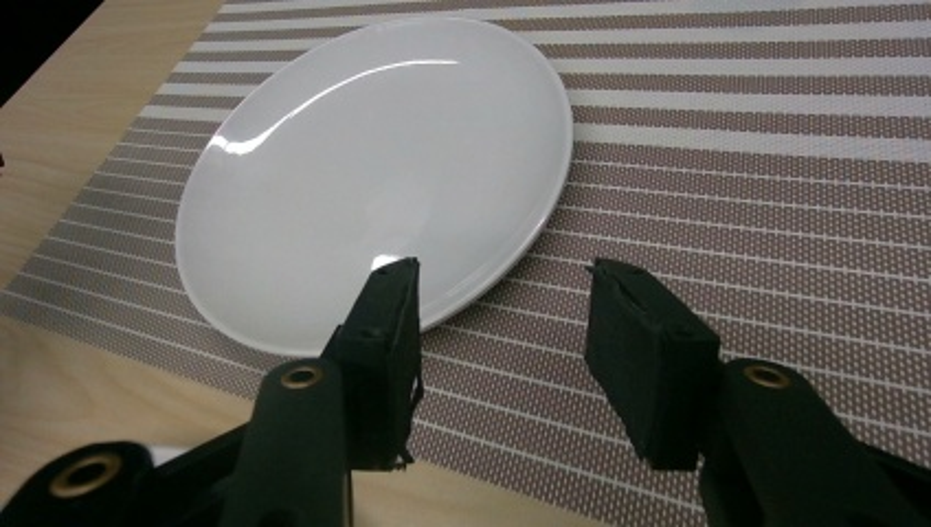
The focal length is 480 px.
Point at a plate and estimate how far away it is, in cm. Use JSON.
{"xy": [385, 159], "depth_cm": 24.7}
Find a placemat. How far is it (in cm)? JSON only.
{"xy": [747, 187], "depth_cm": 18.9}
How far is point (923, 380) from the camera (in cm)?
14.4
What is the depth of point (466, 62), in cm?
25.9
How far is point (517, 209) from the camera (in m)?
0.201
